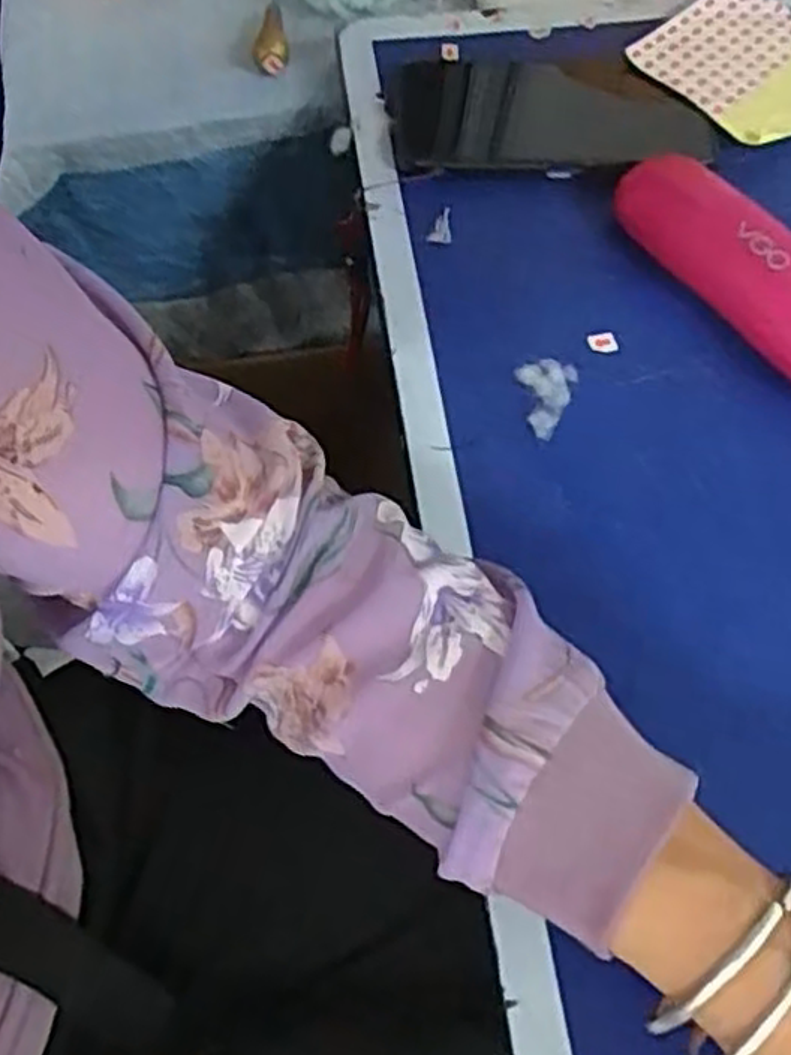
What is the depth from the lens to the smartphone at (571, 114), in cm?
51.2
